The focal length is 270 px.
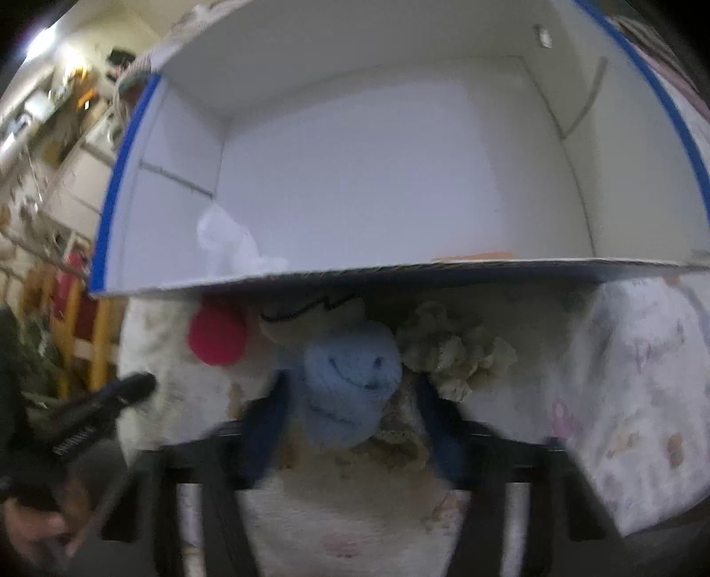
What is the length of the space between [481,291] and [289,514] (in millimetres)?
192

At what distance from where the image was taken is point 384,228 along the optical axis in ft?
0.580

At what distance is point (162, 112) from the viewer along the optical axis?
15.6cm

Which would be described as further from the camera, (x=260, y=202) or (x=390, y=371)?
(x=260, y=202)

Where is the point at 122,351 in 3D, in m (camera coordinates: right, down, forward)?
(-0.294, 0.056, 0.252)

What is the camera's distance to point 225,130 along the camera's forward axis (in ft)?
0.795

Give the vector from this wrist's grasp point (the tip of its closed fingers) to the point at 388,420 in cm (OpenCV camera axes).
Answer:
(1.8, 2.4, 0.9)

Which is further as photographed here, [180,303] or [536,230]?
[180,303]

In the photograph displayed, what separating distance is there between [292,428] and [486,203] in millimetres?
195

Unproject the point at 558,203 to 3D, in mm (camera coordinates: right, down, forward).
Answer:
(140, -71, 137)

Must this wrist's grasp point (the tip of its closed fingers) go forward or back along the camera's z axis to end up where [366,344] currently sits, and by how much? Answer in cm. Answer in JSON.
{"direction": "back", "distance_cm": 2.2}

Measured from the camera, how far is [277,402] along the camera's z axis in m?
0.101

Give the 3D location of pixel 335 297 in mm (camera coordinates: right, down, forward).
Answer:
(-9, -5, 133)

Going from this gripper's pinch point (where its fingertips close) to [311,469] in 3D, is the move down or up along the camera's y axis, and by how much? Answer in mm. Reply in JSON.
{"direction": "down", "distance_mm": 67}

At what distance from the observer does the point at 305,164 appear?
0.661 ft

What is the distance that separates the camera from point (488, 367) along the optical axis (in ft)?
0.396

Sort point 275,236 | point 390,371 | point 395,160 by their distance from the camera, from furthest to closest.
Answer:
point 275,236, point 395,160, point 390,371

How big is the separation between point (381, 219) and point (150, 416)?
0.955 feet

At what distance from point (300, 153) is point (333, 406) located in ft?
0.661

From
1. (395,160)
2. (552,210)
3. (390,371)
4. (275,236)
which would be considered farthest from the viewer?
(275,236)

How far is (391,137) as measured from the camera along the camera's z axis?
177 mm

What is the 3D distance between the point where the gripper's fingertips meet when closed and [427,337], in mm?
44

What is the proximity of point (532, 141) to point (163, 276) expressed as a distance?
30.9cm

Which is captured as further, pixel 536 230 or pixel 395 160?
pixel 395 160

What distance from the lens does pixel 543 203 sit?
0.141 meters

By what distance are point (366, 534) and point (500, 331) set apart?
0.149 metres

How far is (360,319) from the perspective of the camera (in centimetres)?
13.0
